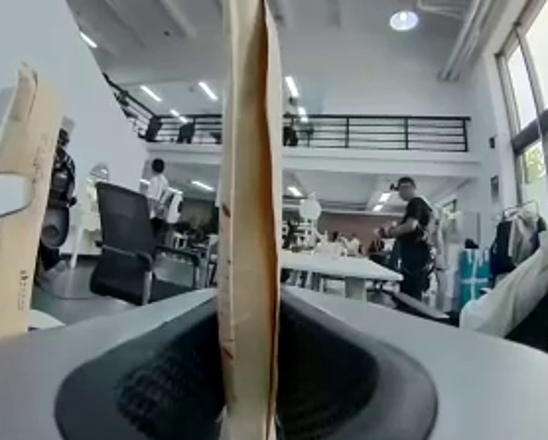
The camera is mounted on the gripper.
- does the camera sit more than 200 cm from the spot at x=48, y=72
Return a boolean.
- true
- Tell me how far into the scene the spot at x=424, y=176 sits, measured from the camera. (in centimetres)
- 526.2 cm
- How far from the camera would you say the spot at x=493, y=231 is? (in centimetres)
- 435.7 cm
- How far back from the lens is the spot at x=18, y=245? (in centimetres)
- 16.8 cm
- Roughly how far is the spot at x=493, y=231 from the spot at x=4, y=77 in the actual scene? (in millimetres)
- 7005 mm
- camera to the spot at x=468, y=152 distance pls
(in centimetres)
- 493.5 cm
